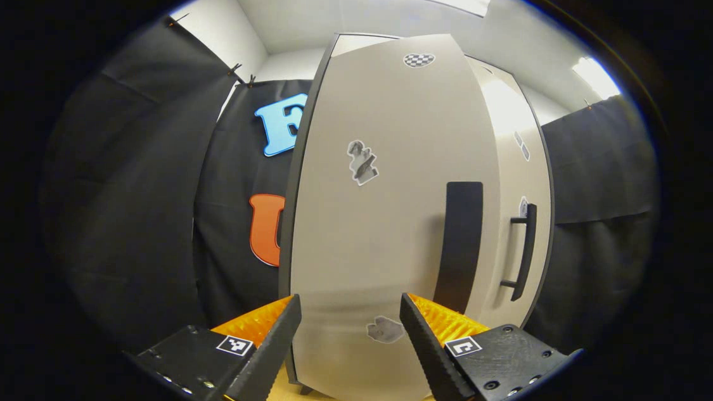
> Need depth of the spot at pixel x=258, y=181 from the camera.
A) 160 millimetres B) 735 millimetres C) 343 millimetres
B
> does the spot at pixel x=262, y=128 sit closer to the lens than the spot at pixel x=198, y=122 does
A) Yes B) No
B
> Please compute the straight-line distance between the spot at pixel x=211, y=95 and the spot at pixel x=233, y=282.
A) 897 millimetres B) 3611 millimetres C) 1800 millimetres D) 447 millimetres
A
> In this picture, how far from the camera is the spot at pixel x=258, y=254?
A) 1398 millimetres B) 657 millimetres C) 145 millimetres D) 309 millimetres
B
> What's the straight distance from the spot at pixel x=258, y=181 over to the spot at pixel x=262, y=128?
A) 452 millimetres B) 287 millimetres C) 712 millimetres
B
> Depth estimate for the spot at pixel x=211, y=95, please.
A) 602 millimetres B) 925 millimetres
A
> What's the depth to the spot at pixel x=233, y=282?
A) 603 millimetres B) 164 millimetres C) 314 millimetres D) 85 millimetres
A
